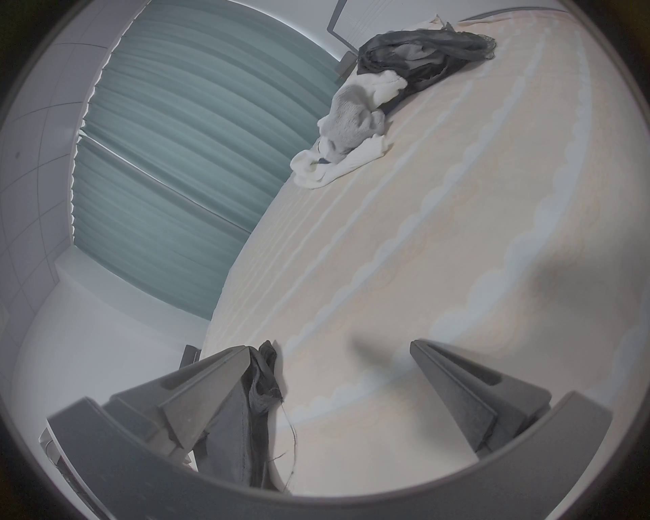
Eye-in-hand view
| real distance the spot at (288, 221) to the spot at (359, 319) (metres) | 0.38 |
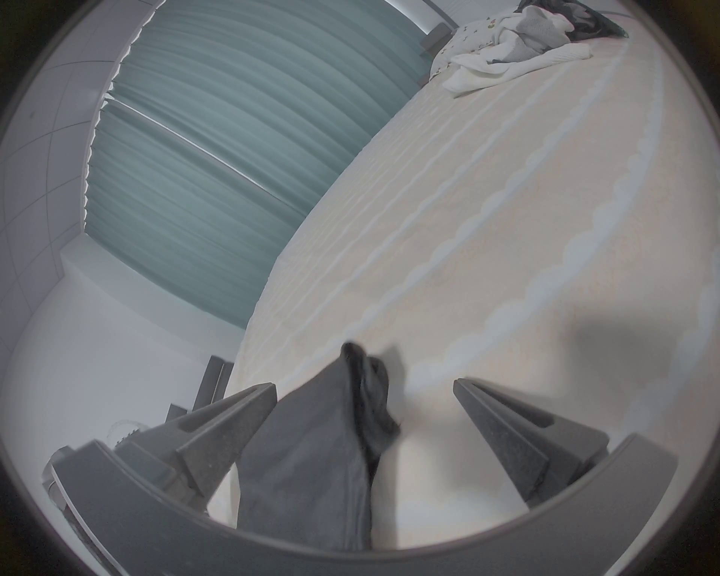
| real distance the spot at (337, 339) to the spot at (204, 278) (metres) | 2.12 |
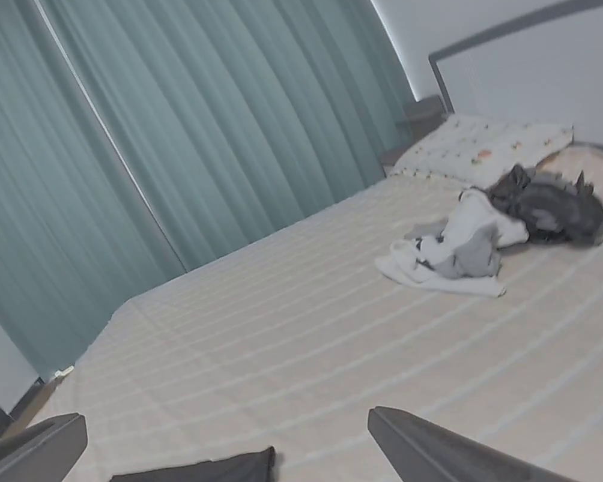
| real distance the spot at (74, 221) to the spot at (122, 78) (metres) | 0.92 |
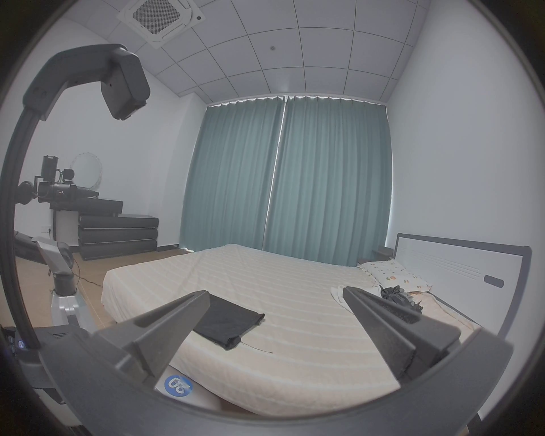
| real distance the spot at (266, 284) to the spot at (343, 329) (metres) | 0.51 |
